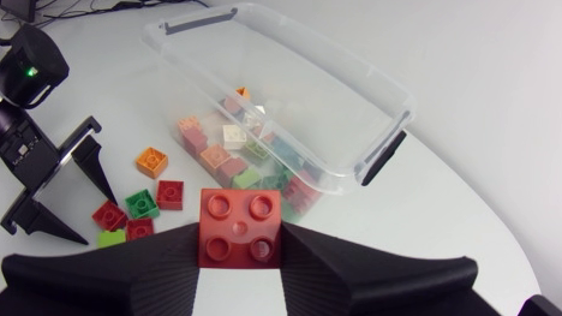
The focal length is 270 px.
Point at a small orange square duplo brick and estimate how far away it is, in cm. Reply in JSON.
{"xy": [239, 216], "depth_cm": 9.6}
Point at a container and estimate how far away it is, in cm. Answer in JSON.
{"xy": [320, 109], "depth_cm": 35.7}
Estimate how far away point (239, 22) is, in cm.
37.3
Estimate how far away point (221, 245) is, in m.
0.09
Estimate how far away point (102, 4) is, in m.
0.80
